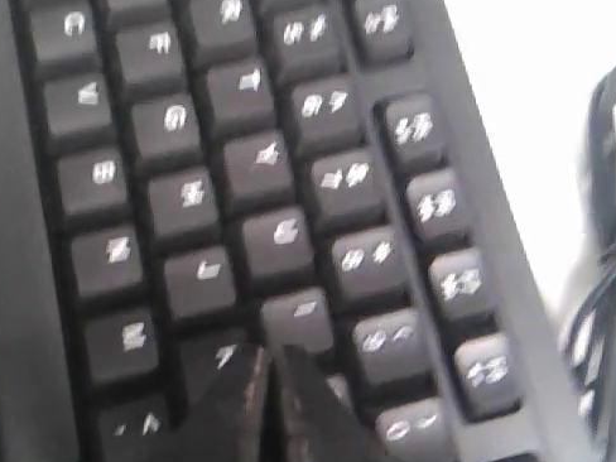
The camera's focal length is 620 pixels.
- Looking at the image, is the keyboard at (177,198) situated on the gripper's left or right?
= left
- Say the depth of the keyboard. Report lengths in inches. Roughly is fine. Number only.
= 6
